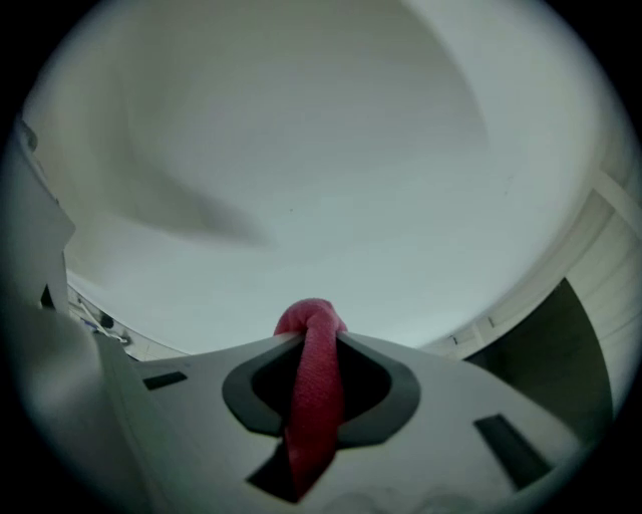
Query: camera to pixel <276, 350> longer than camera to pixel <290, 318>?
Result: no
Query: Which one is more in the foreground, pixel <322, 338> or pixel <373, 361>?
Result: pixel <373, 361>
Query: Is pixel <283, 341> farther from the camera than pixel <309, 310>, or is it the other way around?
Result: pixel <309, 310>
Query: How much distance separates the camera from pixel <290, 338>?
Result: 0.088 metres
